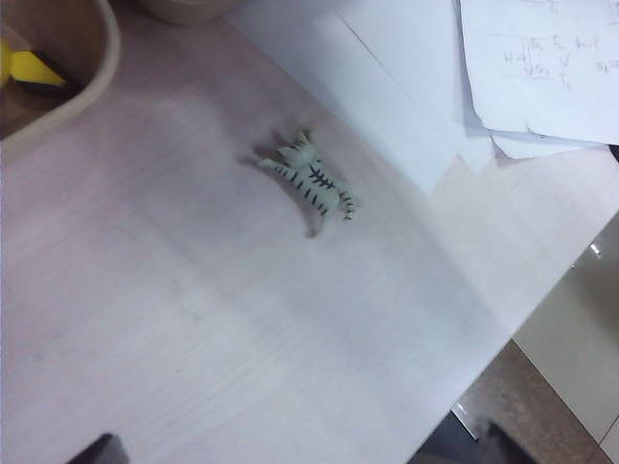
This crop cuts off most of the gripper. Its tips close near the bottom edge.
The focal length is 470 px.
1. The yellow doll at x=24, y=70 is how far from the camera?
around 21.8 centimetres
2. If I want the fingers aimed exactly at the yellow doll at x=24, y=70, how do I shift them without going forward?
left: 13.9 centimetres; up: 4.7 centimetres
